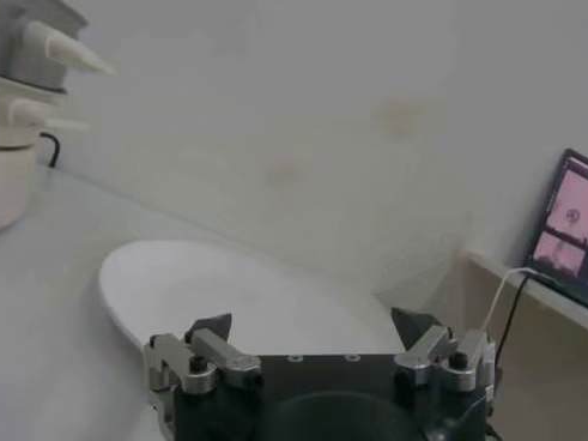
Is the spot at pixel x=274, y=372 more than 92mm from where the picture was taken? -> Yes.
Which one is more distant from the lens: the spot at pixel x=429, y=62 or the spot at pixel x=208, y=300? -> spot at pixel x=429, y=62
is the spot at pixel x=303, y=239 more distant from the lens than the spot at pixel x=126, y=402 -> Yes.
What's the z-distance of the spot at pixel x=511, y=22 from the camera (millimeters)? Leave out the unit. -> 720
I want to know how far the spot at pixel x=230, y=95 is from the camera. Measure in millimeters. Leave out the unit. -> 673
What distance separates the spot at pixel x=208, y=300 from the spot at pixel x=126, y=402 (millimeters)? Leave out the unit. -> 184
